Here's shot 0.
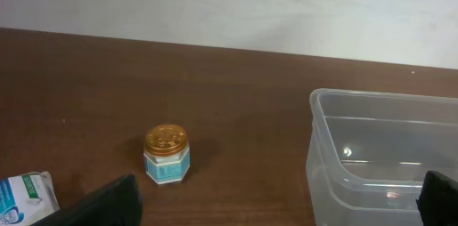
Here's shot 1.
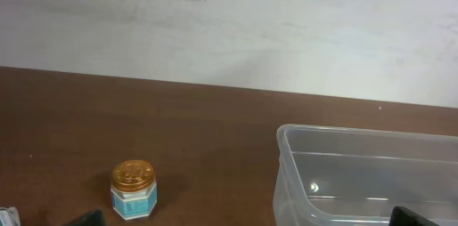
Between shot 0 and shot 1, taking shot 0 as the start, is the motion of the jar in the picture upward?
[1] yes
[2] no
2
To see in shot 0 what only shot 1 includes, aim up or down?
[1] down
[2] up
2
